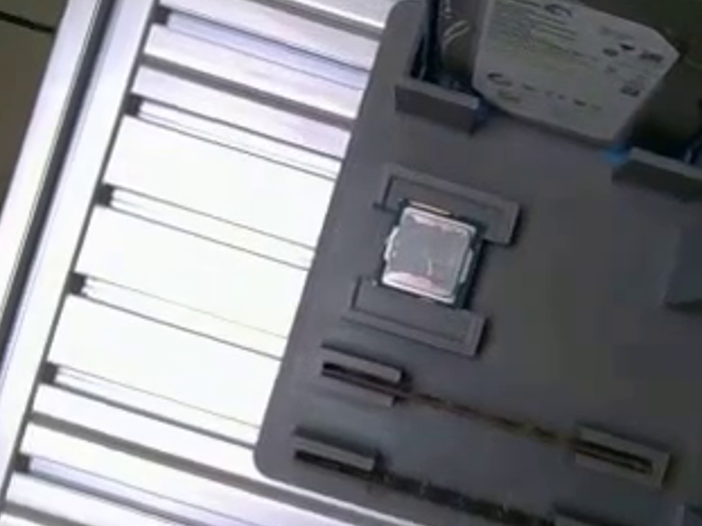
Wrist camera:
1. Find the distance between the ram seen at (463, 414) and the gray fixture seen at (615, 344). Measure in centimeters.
Somewhere around 6.9 cm.
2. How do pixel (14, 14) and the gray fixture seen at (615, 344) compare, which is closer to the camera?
The gray fixture seen at (615, 344), by the look of it.
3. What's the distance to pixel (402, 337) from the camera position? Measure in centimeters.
It's 36.4 cm away.
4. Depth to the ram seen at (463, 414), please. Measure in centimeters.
Roughly 35.8 cm.
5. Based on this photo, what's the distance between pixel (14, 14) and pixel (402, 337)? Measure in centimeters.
Approximately 101.2 cm.
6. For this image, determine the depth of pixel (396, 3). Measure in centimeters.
I'd say 38.2 cm.
